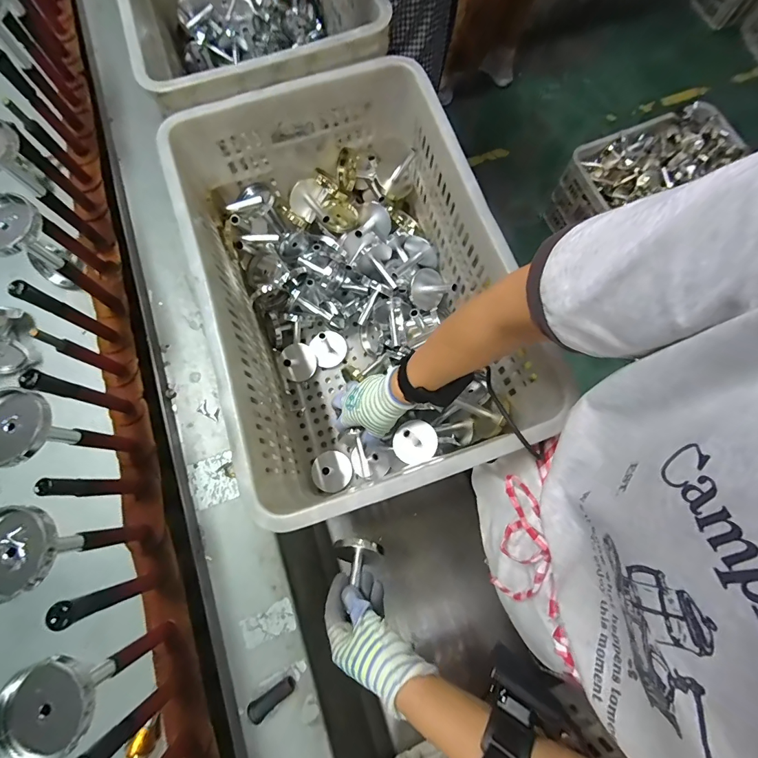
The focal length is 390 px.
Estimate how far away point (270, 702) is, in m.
0.423
